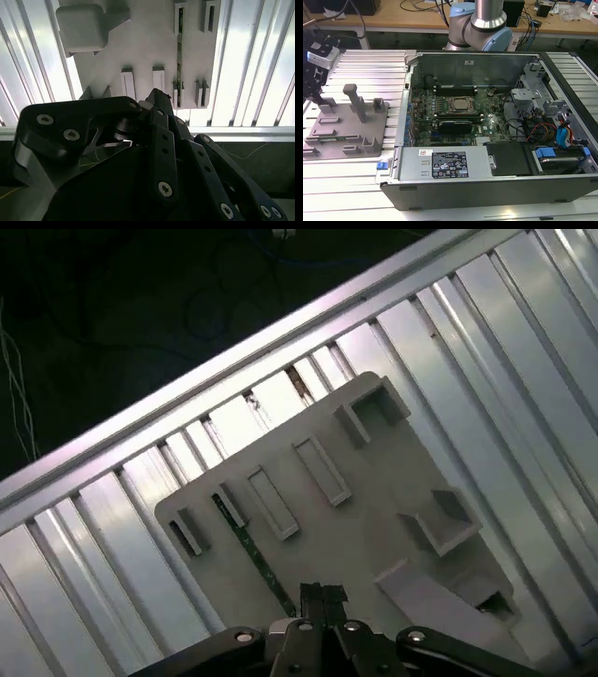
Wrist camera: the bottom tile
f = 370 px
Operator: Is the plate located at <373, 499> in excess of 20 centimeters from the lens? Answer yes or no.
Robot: yes
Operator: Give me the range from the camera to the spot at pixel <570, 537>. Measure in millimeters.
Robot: ~303 millimeters
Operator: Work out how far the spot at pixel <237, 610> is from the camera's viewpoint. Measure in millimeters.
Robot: ~286 millimeters
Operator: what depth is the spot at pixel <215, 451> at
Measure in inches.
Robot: ~11.7 inches
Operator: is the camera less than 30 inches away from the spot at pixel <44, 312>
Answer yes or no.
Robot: no
